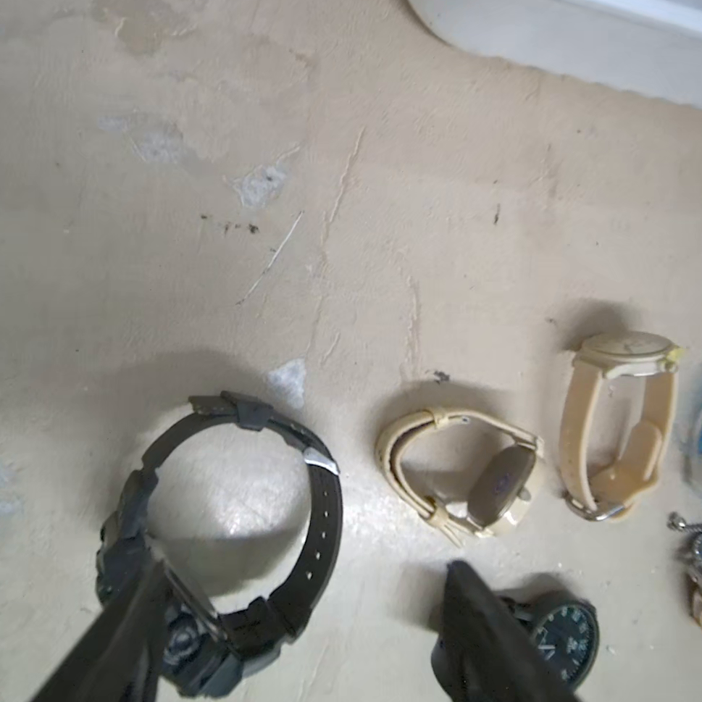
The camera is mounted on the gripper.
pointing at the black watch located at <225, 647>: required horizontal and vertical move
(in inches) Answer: Depth aside, aligning with the black watch located at <225, 647> needs a move of 0.9 inches to the left and 2.0 inches down.
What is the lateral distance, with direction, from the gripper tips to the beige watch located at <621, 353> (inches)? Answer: The horizontal offset in the image from the tool tip to the beige watch located at <621, 353> is 4.8 inches to the right.
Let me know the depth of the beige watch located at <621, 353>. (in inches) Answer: From the viewpoint of this photo, the beige watch located at <621, 353> is 7.4 inches away.
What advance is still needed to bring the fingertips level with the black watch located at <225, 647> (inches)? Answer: To be level with the black watch located at <225, 647>, the gripper must still advance 0.7 inches.
